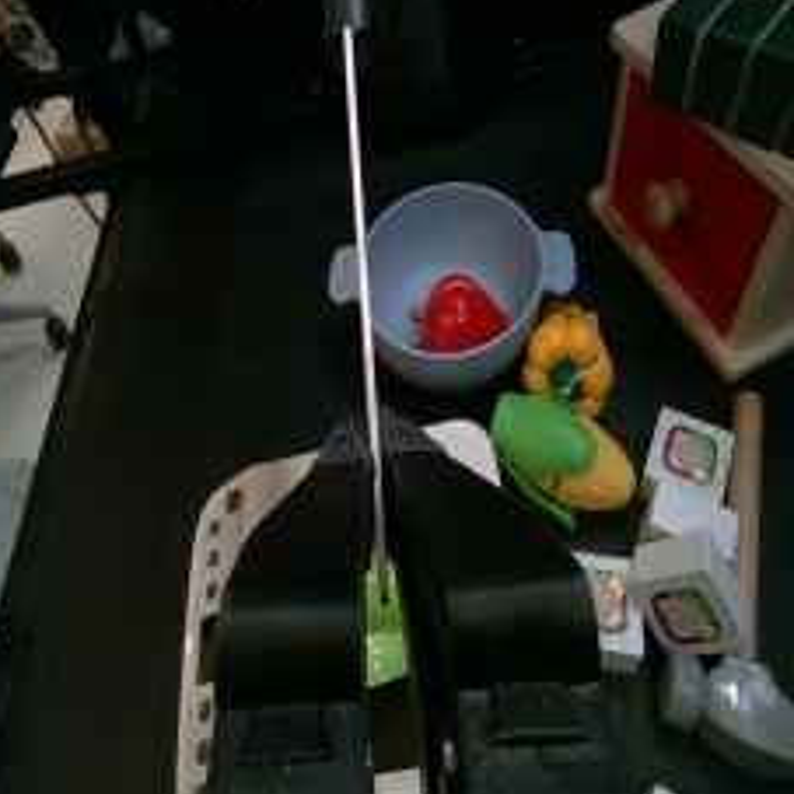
Query: what depth is the grey bowl at
Use a full sentence.
Result: The picture puts the grey bowl at a depth of 0.386 metres.
Query: Would you mind estimating how wide the grey bowl is? Tell me briefly.
Result: The grey bowl is roughly 0.118 metres across.
